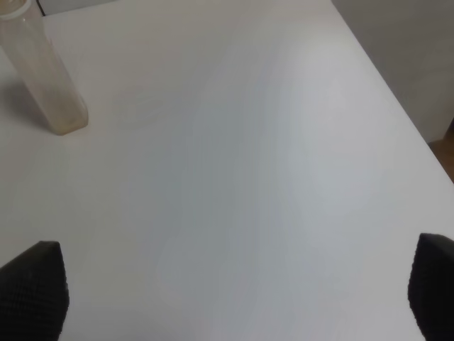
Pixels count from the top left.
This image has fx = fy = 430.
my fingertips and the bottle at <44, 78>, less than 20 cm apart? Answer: no
